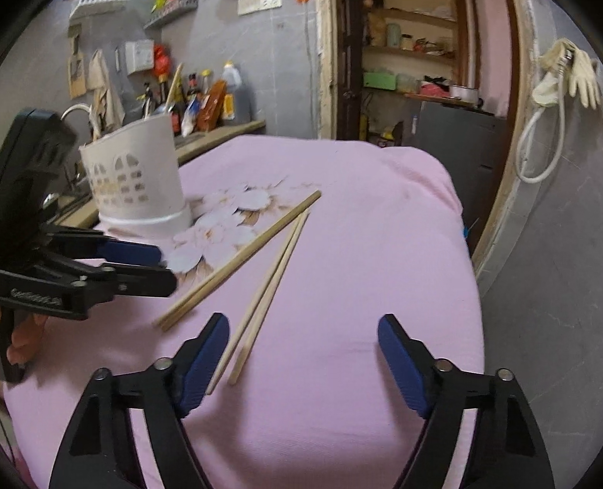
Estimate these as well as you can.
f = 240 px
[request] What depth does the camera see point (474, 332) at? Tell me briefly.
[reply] Estimated at 130 mm.
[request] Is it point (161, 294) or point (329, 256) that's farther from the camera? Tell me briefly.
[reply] Point (329, 256) is further away.
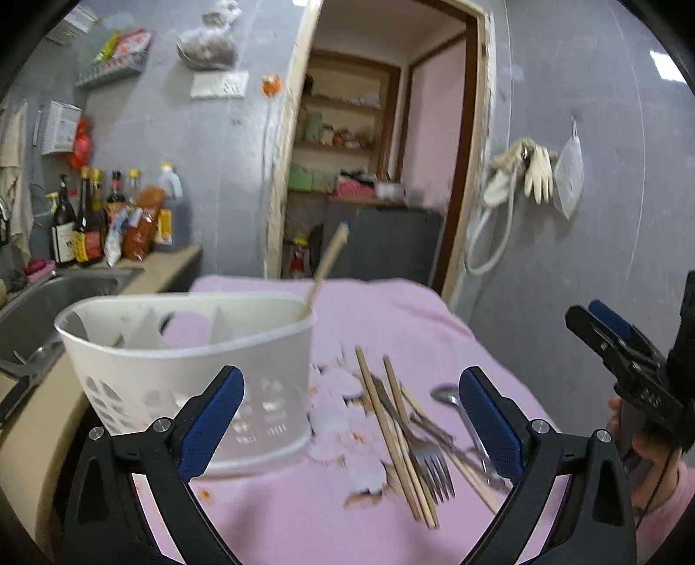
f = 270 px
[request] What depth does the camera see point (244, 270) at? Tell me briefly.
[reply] Estimated at 799 mm.
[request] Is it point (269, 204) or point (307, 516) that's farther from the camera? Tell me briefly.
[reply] Point (269, 204) is further away.
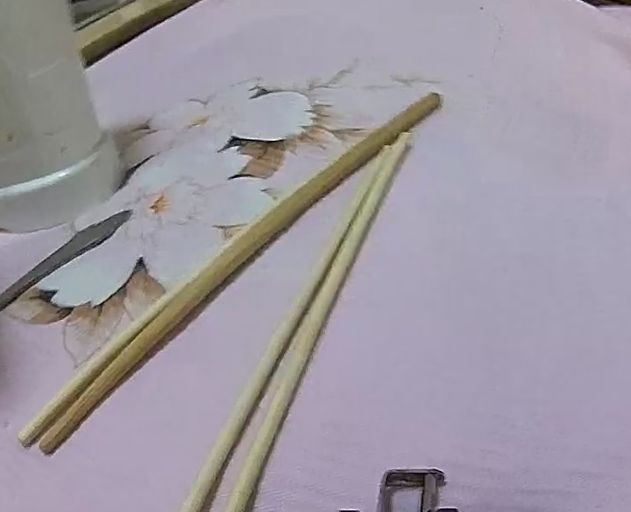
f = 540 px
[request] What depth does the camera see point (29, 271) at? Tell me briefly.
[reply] Estimated at 209 mm.
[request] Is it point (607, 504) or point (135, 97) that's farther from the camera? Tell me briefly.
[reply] Point (135, 97) is further away.
